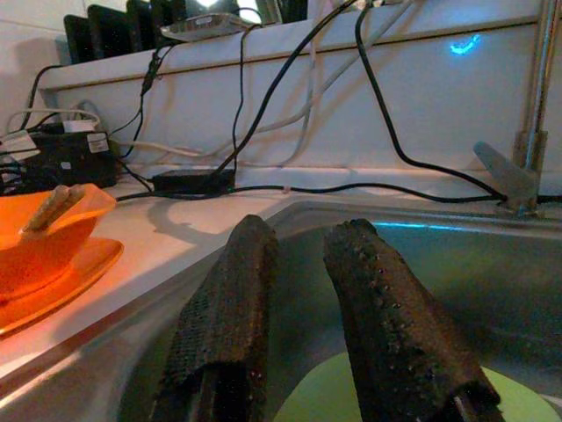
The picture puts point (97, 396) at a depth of 7.0 in.
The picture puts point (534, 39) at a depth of 14.0 in.
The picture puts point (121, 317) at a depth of 9.4 in.
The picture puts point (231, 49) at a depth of 20.2 in.
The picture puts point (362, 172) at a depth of 19.4 in.
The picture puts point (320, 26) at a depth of 16.8 in.
